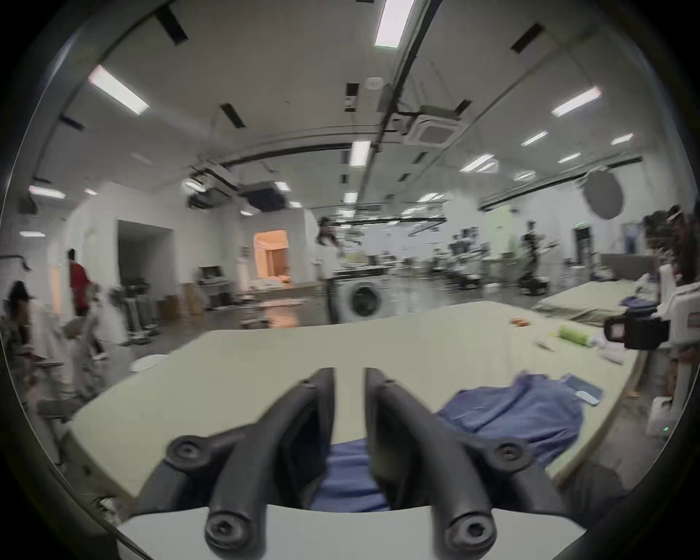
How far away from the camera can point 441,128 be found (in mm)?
2884

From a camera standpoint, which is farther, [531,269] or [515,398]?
[531,269]

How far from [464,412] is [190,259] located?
659.6 cm

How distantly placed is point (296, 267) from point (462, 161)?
7620 millimetres

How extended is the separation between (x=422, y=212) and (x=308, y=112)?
6.47 m

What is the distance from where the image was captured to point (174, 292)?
13.653 feet

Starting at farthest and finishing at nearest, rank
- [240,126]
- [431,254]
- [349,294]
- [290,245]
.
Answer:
[431,254], [290,245], [240,126], [349,294]

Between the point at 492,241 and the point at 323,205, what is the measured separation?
701.9cm

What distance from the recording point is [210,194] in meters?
4.93

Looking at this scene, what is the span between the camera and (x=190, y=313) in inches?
174.78

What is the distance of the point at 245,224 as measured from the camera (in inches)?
267.41

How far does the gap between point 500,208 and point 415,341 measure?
573.7 cm

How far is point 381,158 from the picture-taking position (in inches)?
302.60

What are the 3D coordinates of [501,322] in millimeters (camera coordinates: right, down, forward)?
(761, 213, 851)

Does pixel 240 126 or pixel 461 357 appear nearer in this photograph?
pixel 461 357

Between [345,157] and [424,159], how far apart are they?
3.44 meters

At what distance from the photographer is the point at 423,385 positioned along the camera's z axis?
1.709 ft

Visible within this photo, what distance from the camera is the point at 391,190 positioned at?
903.4cm

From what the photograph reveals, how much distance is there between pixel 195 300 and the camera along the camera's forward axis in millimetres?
4596

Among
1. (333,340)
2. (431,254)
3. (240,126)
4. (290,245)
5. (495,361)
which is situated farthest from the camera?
(431,254)

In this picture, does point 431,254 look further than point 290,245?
Yes

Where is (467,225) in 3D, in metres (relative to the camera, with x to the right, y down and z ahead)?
(4.279, -2.026, 6.632)

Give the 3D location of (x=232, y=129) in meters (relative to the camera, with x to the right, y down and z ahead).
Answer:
(-3.548, -4.545, 4.458)
